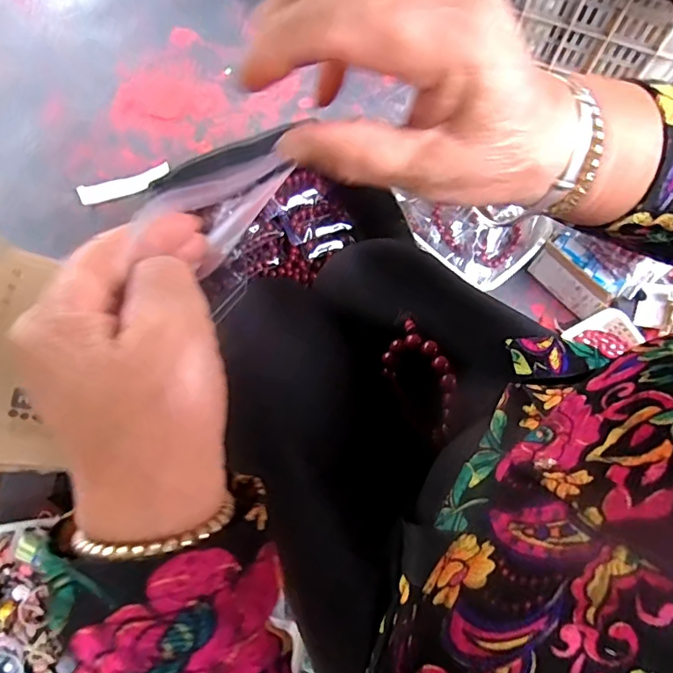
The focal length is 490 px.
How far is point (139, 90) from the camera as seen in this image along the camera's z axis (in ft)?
3.37

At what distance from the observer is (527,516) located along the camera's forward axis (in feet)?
0.70

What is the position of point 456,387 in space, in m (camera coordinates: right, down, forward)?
(0.097, 0.042, 0.398)

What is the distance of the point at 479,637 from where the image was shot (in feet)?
0.61

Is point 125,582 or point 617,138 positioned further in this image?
point 617,138

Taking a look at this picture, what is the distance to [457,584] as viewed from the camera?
0.21 meters

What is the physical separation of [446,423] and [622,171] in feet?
0.81

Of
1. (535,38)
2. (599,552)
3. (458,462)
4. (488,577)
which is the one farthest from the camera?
(535,38)

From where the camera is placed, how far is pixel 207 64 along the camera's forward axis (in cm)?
106.5

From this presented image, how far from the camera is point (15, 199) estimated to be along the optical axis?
3.082 feet

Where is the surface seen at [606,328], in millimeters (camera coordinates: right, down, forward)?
(457, -14, 829)

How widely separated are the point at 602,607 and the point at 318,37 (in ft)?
0.68

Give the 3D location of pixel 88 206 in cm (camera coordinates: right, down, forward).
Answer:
(-47.2, -24.6, 93.2)

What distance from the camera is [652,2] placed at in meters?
0.79

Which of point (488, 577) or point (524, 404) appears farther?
point (524, 404)

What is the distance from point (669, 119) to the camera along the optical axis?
0.684ft

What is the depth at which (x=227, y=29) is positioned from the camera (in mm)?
1130

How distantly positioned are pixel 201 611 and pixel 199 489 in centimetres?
3.6

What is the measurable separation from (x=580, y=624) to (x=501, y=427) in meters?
0.14

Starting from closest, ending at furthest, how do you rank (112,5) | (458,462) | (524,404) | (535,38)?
(524,404)
(458,462)
(535,38)
(112,5)

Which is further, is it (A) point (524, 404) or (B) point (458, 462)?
(B) point (458, 462)

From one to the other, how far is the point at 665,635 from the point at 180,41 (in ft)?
4.28

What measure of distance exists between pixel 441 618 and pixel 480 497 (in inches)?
3.15
